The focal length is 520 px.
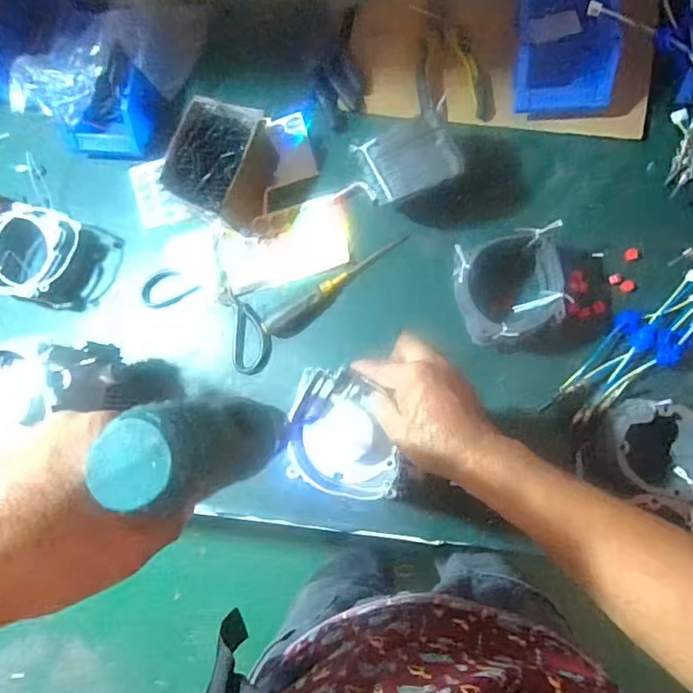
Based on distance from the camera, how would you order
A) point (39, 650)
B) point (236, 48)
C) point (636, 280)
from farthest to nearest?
1. point (39, 650)
2. point (236, 48)
3. point (636, 280)

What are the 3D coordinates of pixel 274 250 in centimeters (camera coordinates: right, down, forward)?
(-10.1, -13.4, 73.4)

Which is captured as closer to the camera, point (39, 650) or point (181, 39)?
point (181, 39)

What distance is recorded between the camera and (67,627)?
1.432 m

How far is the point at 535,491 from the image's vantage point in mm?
369

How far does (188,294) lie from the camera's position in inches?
29.76

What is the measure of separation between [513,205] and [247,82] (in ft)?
1.363

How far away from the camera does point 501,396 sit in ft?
2.194

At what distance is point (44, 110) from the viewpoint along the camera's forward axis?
2.399 ft

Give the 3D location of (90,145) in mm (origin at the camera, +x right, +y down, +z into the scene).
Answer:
(-380, -299, 782)

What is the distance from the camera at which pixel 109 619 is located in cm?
144.0

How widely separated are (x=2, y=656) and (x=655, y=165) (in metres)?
1.884

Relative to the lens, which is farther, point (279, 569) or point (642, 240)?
point (279, 569)

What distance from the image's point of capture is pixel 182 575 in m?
1.455

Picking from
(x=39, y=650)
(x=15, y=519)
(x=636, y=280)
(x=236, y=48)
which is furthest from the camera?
(x=39, y=650)

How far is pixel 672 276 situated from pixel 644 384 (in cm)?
13.7

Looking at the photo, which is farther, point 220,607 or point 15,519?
point 220,607

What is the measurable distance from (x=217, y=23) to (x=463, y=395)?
2.116ft

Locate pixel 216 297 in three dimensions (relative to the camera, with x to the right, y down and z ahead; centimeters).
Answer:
(-18.3, -6.9, 74.2)

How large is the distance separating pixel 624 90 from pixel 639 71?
1.09 inches

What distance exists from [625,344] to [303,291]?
412 mm

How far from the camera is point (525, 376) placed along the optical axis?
2.195 ft

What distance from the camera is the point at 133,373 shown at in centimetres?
70.2
